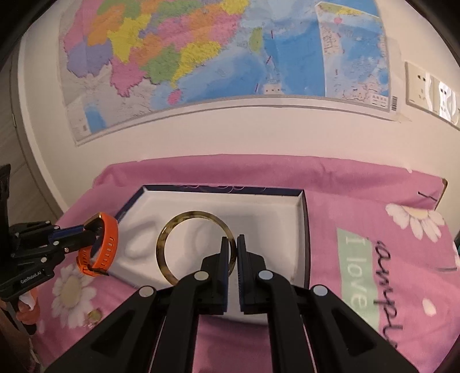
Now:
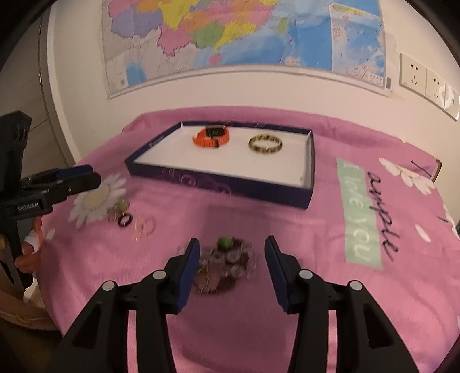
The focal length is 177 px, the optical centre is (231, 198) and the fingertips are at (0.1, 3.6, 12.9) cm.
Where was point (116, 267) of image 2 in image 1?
out of view
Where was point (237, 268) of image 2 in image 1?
out of view
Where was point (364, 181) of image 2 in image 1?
[370, 259]
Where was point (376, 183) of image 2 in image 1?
[385, 260]
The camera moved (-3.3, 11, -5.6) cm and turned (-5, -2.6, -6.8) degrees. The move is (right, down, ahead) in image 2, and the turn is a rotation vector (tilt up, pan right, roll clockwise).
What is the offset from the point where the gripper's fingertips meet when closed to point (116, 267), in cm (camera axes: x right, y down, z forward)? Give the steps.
In image 1: out of view, so can't triangulate
Depth by eye ≈ 15.1 cm
Right of the camera ≈ -12.4 cm
Down from the camera ≈ 7.5 cm
From the fingertips = (right, down, depth) - fingertips = (-12.4, 7.5, 15.1) - (0.1, 3.6, 12.9) = (-12.5, 3.9, 2.2) cm
Between the fingers? no
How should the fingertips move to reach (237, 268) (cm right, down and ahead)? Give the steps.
In image 1: out of view, so can't triangulate
Depth by eye ≈ 14.0 cm
Right of the camera ≈ 0.6 cm
Down from the camera ≈ 5.9 cm
From the fingertips = (right, down, depth) - fingertips = (0.6, 5.9, 14.0) - (0.1, 3.6, 12.9) = (0.5, 2.3, 1.1) cm
Between the fingers? no
